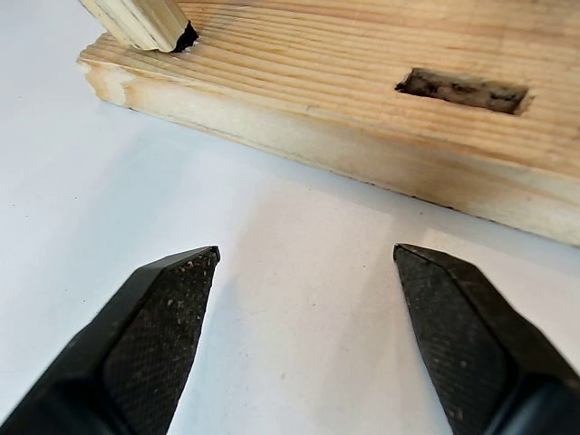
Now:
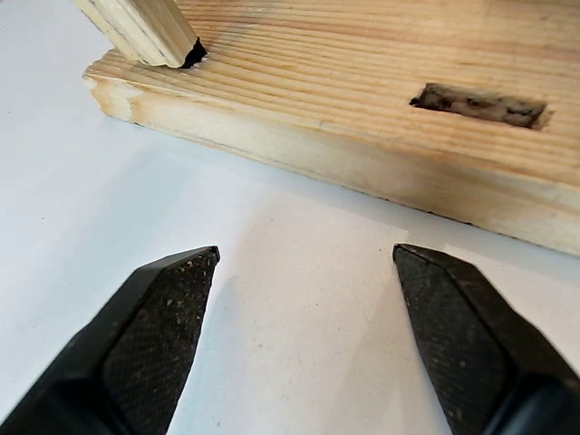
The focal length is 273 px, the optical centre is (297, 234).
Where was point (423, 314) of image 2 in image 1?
on the gripper
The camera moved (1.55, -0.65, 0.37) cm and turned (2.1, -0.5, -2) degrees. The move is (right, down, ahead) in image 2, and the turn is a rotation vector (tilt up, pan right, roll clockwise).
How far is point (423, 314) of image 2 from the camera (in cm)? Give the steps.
In image 1: it moves with the camera, so can't triangulate
Depth by eye ~ 7.6 cm
